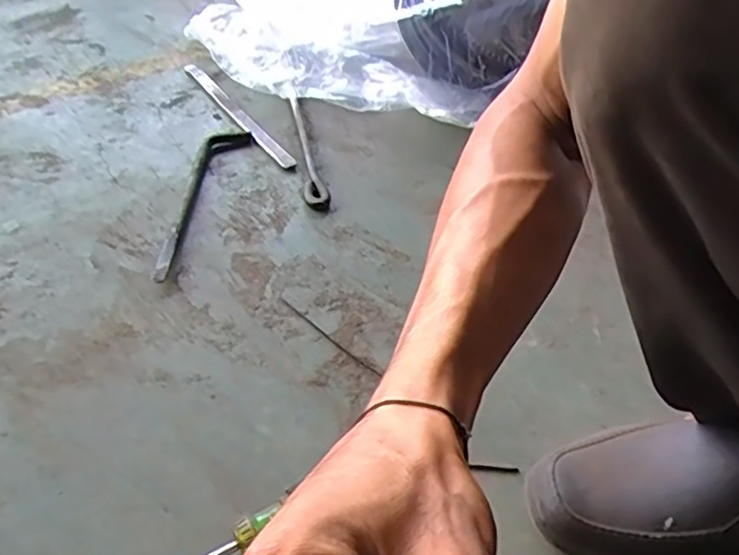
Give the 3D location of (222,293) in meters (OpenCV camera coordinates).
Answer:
(-0.138, 0.015, 0.597)

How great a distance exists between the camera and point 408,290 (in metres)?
0.62

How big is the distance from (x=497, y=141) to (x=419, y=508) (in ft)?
0.75

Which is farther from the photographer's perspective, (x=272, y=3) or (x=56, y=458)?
(x=272, y=3)

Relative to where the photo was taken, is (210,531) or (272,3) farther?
(272,3)

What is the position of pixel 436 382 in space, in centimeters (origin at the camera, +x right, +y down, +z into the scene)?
(2.5, 3.9, 23.5)

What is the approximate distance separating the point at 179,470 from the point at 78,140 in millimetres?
469

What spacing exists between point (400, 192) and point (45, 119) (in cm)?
44.3

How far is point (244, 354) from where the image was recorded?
54.5cm

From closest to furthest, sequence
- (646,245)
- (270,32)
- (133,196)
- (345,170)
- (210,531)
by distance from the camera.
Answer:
(646,245) → (210,531) → (133,196) → (345,170) → (270,32)

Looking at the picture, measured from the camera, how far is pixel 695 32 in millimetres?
196

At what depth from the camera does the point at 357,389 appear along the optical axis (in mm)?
530

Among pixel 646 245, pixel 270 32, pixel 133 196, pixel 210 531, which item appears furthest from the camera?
pixel 270 32

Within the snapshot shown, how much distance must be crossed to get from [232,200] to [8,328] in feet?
0.85

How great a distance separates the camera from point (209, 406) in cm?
50.2

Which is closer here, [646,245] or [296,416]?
[646,245]

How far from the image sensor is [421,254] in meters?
0.67

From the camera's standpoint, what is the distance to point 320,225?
682 millimetres

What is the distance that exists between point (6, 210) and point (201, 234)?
0.637ft

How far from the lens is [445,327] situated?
260 millimetres

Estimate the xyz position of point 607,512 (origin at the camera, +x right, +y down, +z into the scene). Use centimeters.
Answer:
(15.9, 15.8, 42.7)

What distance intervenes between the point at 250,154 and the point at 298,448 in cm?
41.3

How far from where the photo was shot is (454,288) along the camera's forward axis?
0.28m
